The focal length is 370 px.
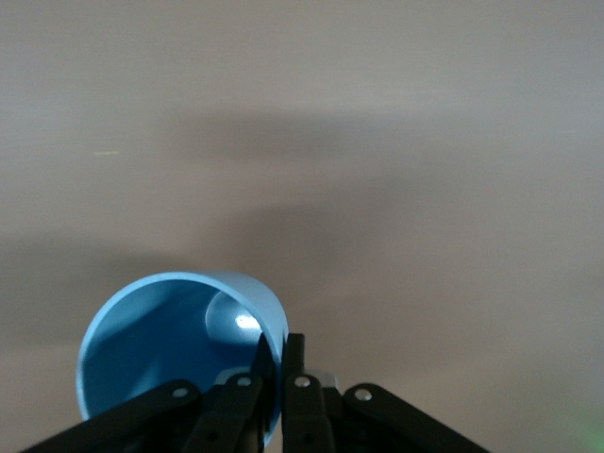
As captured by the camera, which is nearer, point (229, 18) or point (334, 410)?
point (334, 410)

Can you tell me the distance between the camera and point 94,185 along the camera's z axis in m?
0.246

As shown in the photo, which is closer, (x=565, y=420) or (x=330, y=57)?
(x=330, y=57)

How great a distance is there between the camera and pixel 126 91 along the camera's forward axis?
23.9 centimetres

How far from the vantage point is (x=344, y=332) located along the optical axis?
0.351 metres

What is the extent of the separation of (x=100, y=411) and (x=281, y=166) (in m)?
0.199

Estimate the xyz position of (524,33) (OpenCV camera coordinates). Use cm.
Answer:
(20.3, -18.2, 33.5)

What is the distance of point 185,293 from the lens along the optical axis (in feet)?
0.645

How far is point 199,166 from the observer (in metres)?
0.266

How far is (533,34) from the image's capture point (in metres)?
0.339

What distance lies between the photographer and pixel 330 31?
0.274 m

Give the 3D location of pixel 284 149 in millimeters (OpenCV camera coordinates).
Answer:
(-16, -63, 285)

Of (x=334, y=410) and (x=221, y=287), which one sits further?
(x=221, y=287)

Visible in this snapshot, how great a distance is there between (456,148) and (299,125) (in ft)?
0.514

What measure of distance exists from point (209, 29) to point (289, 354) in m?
0.220

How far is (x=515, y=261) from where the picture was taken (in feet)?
1.340

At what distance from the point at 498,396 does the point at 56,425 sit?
478mm

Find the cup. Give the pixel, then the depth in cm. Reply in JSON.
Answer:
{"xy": [180, 343], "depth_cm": 19.4}
